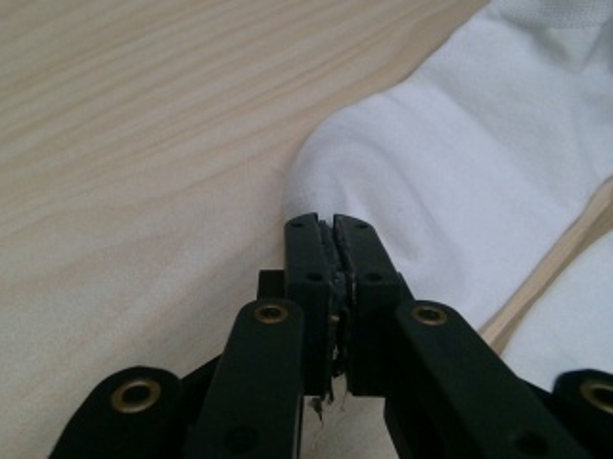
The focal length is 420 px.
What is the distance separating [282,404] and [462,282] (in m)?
0.082

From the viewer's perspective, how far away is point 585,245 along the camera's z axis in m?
0.146

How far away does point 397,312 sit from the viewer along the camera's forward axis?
0.072 metres

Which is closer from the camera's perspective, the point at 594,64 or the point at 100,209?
the point at 100,209

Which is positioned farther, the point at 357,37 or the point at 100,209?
the point at 357,37

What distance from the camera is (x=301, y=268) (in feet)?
0.262

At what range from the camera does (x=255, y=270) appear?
123mm

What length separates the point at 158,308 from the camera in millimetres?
113

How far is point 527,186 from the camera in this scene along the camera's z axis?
0.493ft

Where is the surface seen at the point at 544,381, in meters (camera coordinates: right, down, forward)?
(0.056, 0.036, 0.099)

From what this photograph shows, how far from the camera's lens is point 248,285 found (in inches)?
4.75

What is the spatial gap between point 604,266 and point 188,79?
0.516ft

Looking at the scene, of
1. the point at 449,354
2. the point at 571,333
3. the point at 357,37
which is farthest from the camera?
the point at 357,37

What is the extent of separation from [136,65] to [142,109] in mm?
22

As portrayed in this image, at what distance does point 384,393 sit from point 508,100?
136 millimetres

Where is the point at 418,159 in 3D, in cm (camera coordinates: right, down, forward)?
(3.9, -2.4, 14.7)

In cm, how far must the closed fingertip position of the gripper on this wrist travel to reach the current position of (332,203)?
1.5

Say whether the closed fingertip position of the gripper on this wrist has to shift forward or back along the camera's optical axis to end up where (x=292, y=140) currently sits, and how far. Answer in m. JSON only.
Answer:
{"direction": "forward", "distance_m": 0.034}

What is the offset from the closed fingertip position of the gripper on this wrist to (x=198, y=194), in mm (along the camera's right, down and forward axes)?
(-40, -19, 18)

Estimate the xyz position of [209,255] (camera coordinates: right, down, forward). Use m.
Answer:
(-0.029, 0.008, 0.123)

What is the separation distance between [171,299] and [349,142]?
0.238 ft

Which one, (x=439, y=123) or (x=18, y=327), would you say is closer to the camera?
(x=18, y=327)

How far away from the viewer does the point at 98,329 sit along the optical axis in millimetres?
108

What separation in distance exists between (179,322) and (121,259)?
0.084 feet

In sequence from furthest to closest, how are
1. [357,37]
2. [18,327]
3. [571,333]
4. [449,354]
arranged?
[357,37]
[571,333]
[18,327]
[449,354]

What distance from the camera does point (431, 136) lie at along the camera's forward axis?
157 millimetres

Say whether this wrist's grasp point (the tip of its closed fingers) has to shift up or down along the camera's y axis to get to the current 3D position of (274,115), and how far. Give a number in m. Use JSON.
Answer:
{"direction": "up", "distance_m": 0.049}
